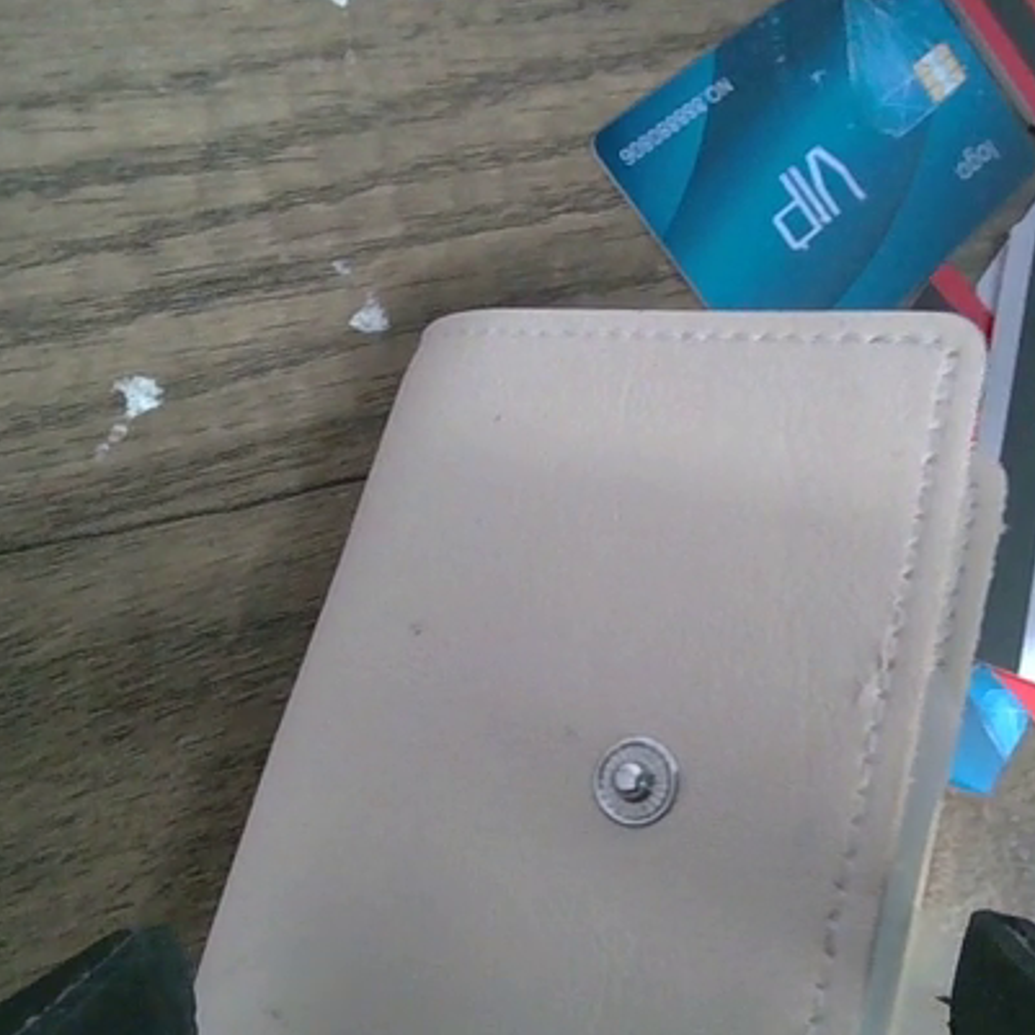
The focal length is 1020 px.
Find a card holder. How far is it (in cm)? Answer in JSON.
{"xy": [514, 987], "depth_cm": 9.9}
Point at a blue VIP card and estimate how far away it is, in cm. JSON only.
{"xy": [824, 156], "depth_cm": 17.6}
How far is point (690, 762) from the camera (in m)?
0.100
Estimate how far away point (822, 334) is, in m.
0.109
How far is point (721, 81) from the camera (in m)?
0.169
